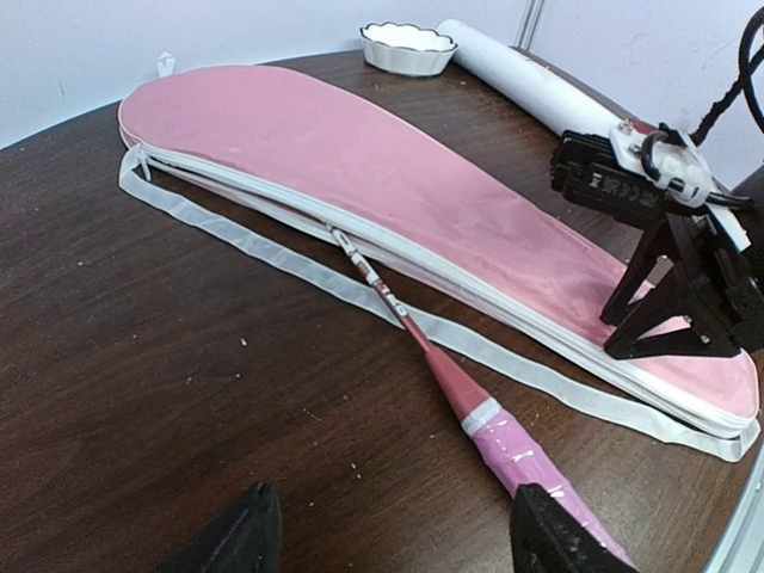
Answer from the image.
If the gripper needs to reach the pink racket handle at (x=516, y=458), does it go left or right from the camera's viewpoint? -> right
To keep the white strap at (x=592, y=402) in the shot while discarding one half, right or left, which half goes? -> left
If this photo were printed across a two-page spread, which page would the pink racket handle at (x=516, y=458) be on, left or right? -> right
